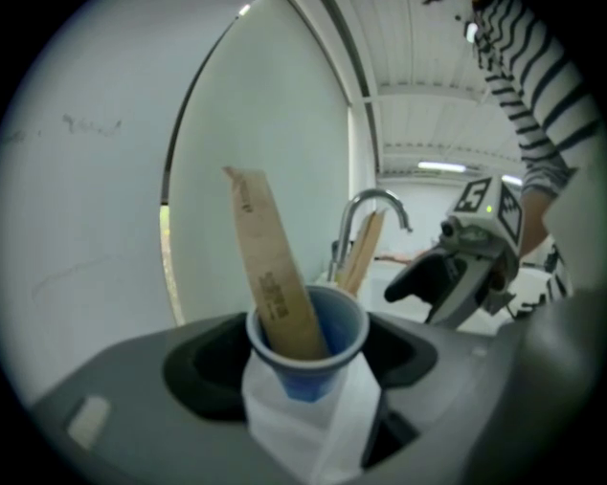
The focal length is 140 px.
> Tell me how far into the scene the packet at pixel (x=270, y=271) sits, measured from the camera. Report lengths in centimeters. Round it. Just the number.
9
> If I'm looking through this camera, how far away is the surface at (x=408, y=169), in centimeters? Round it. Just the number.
333
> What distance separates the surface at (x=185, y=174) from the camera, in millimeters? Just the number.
201
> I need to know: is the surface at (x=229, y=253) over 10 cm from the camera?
yes
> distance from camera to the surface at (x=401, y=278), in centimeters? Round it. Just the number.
18
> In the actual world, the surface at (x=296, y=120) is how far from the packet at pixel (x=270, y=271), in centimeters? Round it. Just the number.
69
